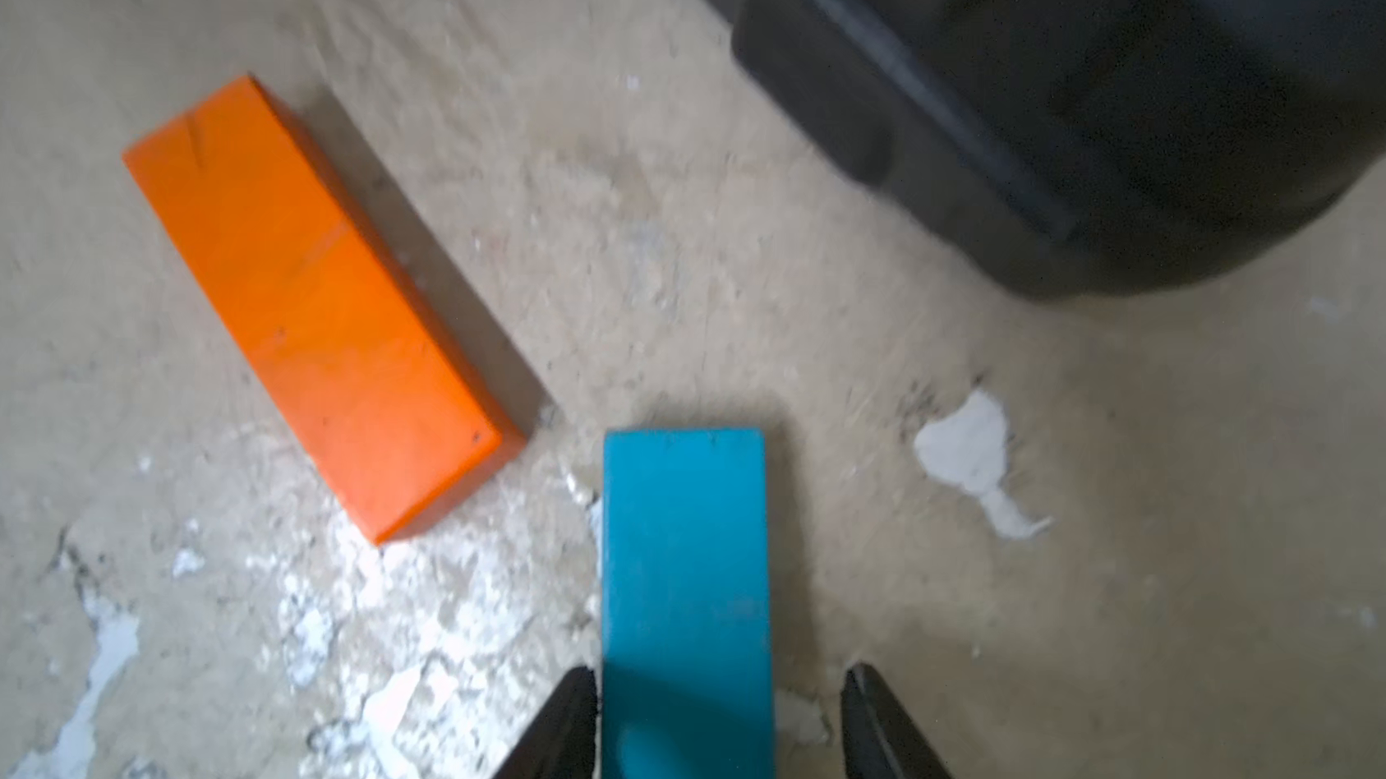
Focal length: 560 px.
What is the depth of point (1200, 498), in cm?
11.7
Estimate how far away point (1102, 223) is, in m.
0.08
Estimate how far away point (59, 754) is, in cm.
10.3
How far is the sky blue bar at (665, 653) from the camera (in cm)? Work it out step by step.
Physical size ≈ 2.8 cm
Edge pixels: (604, 653), (770, 653)
Apparent size = 770 - 604 = 166 px
Depth = focal length × physical size / apparent size = 560 × 2.8 / 166 = 9.4 cm
